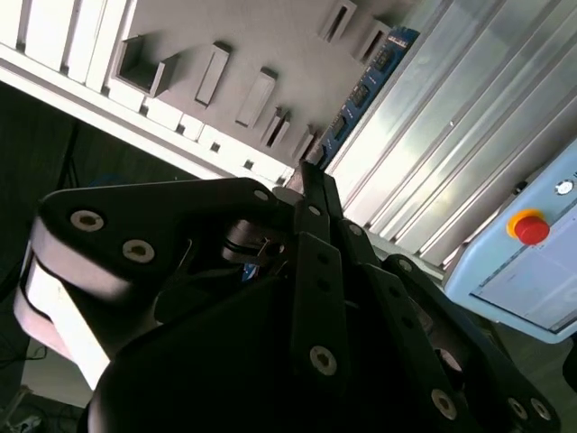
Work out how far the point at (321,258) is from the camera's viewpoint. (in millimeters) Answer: 98 mm.
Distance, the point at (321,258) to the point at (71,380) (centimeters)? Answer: 222 cm.
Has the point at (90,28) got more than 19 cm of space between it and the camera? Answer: Yes.
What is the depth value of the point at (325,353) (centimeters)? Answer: 7 cm.
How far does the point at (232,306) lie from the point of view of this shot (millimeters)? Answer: 77 mm.
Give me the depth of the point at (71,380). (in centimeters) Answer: 182 cm.
